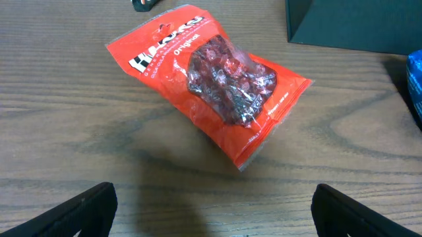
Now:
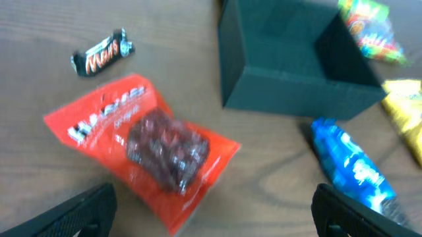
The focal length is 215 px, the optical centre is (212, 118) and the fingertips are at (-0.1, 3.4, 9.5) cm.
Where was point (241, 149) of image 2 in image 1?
[311, 85]
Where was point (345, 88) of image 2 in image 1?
out of view
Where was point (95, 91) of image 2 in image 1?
[152, 20]
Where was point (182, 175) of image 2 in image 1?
[248, 108]
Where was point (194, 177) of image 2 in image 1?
[260, 111]
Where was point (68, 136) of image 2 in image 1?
[129, 66]
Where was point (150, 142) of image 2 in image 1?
[212, 73]
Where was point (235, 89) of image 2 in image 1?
[306, 16]
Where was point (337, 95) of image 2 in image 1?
out of view
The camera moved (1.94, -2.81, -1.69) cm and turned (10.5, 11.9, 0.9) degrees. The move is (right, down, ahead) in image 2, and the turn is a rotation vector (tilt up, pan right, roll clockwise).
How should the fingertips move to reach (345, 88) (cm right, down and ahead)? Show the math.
In image 1: out of view, so can't triangulate
Estimated depth ≈ 25.4 cm
Right of the camera ≈ 15.9 cm
Down from the camera ≈ -3.6 cm
Offset = (right, down, depth) - fingertips = (15.9, -3.6, 25.4) - (-0.1, 3.4, 9.5) = (16.0, -7.0, 15.9) cm
Would the fingertips close on that exact spot? no
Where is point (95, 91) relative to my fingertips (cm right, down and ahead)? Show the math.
In image 1: (152, 20)
Lens distortion: small
Corrected for the turn = (152, 20) rotated by (-10.5, -11.9, -0.9) degrees = (105, 60)
Disparity in y = 60 - 91 = -31 px
Pixels from centre = 60 - 118 = -58 px
Depth = (focal length * move down - pixels from centre * move ahead) / disparity = (215 * (-2.81) - (-58) * (-1.69)) / (-31) = (-604.15 - 98.02) / (-31) = -702.17 / (-31) = 22.7 cm
Right of the camera ≈ -12.6 cm
Down from the camera ≈ -2.9 cm
Offset = (right, down, depth) - fingertips = (-12.6, -2.9, 22.7) - (-0.1, 3.4, 9.5) = (-12.5, -6.3, 13.2) cm
Would the fingertips close on that exact spot? no
